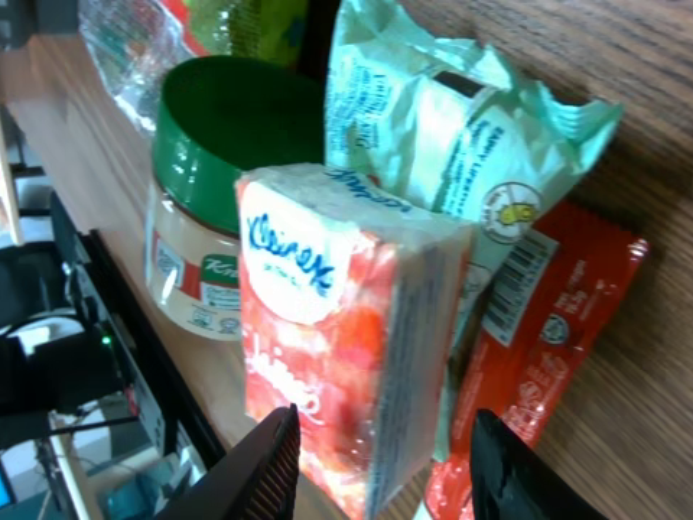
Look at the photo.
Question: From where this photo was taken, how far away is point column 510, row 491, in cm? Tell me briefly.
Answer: The distance between the lens and point column 510, row 491 is 6.5 centimeters.

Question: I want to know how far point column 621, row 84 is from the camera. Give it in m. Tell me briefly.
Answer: Point column 621, row 84 lies at roughly 0.101 meters from the camera.

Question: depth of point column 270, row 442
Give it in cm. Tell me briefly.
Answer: Looking through the camera, point column 270, row 442 is about 7.7 centimeters away.

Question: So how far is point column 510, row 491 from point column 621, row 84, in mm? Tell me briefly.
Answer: The 3D distance between point column 510, row 491 and point column 621, row 84 comes to 90 millimeters.

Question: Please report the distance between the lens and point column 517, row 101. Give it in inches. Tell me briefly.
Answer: Point column 517, row 101 has a depth from the camera of 3.8 inches.

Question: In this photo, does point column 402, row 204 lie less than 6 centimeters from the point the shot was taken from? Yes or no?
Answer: no

